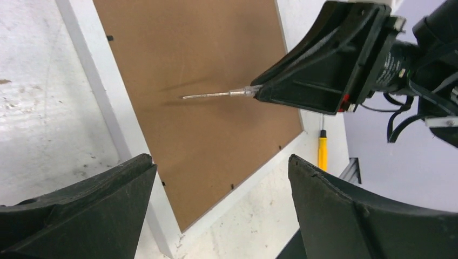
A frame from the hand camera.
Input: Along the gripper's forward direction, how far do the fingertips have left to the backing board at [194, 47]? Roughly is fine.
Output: About 16 centimeters
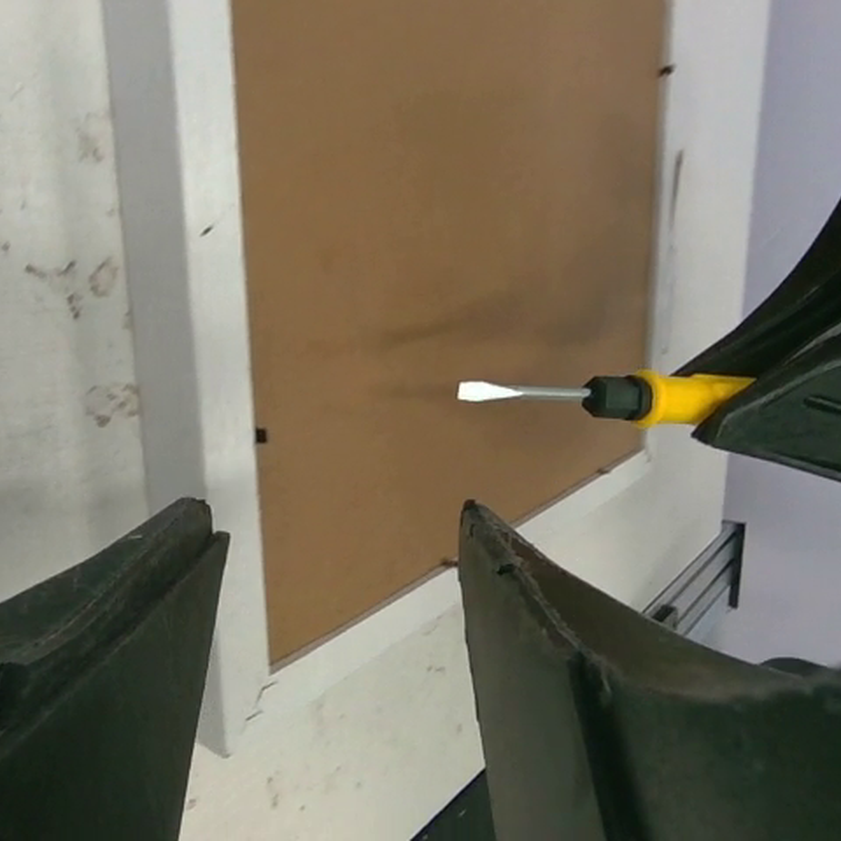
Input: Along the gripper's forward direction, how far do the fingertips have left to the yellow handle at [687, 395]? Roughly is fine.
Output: About 8 centimeters
